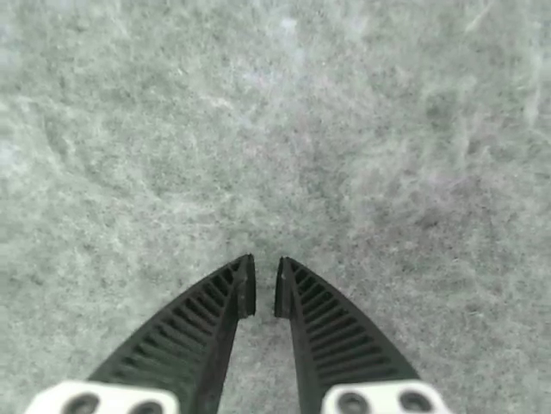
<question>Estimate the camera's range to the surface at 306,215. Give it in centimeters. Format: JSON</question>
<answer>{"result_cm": 13.0}</answer>
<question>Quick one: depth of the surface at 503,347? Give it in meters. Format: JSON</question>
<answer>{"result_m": 0.140}</answer>
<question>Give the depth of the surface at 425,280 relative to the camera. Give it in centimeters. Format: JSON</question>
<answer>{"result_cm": 13.6}</answer>
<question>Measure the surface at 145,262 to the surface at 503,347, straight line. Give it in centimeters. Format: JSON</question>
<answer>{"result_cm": 12.8}</answer>
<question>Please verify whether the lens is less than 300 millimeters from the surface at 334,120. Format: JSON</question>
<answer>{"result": true}</answer>
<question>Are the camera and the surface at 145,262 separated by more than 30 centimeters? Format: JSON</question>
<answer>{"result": false}</answer>
